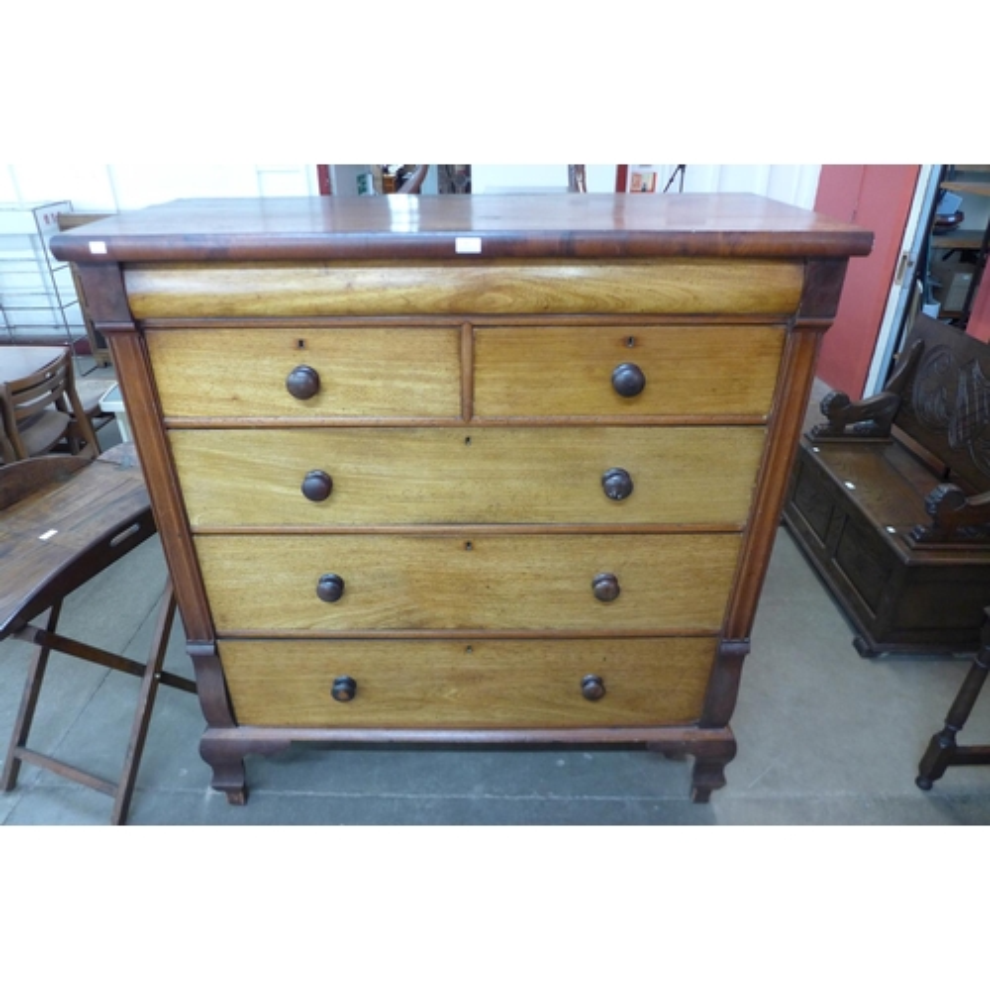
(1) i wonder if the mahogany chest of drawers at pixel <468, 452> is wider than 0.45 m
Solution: yes
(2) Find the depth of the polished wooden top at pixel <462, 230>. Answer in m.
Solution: 1.37 m
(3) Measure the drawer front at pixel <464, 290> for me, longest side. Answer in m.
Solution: 1.00 m
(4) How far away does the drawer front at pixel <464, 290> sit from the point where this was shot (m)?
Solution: 1.41 m
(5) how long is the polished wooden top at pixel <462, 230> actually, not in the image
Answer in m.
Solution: 1.19 m
